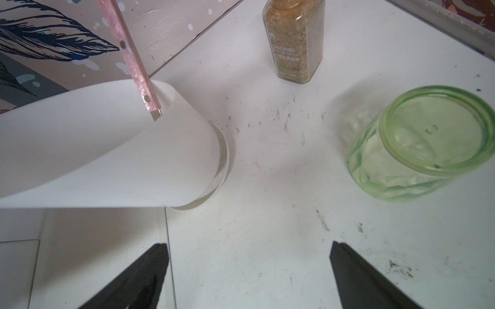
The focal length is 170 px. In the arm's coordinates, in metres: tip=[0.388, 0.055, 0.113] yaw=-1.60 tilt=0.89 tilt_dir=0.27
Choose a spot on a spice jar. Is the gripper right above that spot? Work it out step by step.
Spice jar: pixel (295, 40)
Going straight down, the gripper lands at: (281, 238)
Offset right in the image ≈ 0.036 m
Offset up in the image ≈ 0.175 m
Image right, in the arm's axes = (cos(yaw), sin(yaw)) = (cos(-1.60), sin(-1.60)) = (-0.029, -1.000)
Image up, in the arm's axes = (-sin(yaw), cos(yaw)) = (1.000, -0.029)
Move = offset right * image right + offset up * image up = 0.036 * (-0.029, -1.000) + 0.175 * (1.000, -0.029) = (0.174, -0.041) m
Goal = tip + move = (0.388, 0.055) + (0.174, -0.041) = (0.562, 0.014) m
Length of the move = sqrt(0.174^2 + (-0.041)^2) = 0.179 m
Lined up (within 0.02 m)? 0.179 >= 0.02, so no
